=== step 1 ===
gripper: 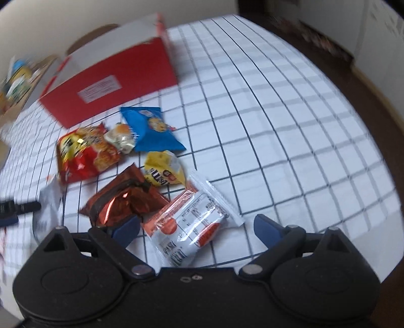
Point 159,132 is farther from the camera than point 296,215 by 51 millimetres.
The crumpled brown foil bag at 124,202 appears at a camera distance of 181 millimetres.
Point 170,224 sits 178 millimetres from the camera.
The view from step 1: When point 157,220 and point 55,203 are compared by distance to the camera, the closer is point 157,220.
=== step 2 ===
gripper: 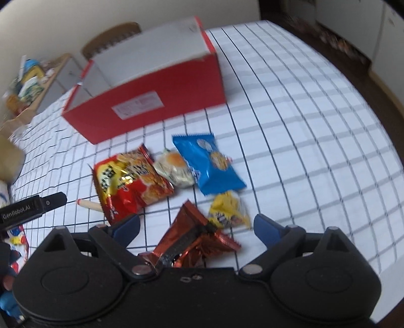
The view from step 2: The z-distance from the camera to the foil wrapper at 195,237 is 184 millimetres.
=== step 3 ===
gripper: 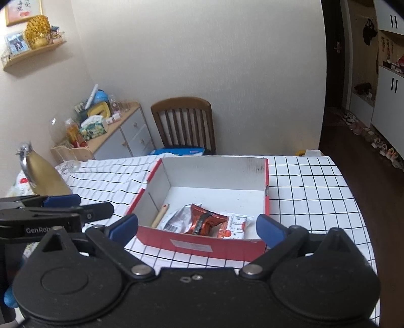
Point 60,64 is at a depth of 820 millimetres.
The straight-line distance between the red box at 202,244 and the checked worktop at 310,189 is 341 millimetres.
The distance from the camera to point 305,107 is 1063 millimetres.
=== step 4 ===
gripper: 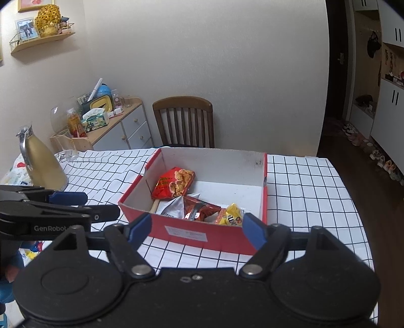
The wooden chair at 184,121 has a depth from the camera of 1292 millimetres.
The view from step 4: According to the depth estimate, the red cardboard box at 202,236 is 328 millimetres from the camera.
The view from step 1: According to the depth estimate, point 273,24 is 1848 millimetres from the camera.
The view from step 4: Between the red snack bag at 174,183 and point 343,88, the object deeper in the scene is point 343,88.
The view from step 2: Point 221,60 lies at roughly 375 millimetres from the camera.
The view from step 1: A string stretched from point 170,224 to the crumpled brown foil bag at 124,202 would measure 53 millimetres.
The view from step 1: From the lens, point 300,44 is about 1566 millimetres away.
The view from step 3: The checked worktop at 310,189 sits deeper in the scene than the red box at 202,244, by 130 millimetres.
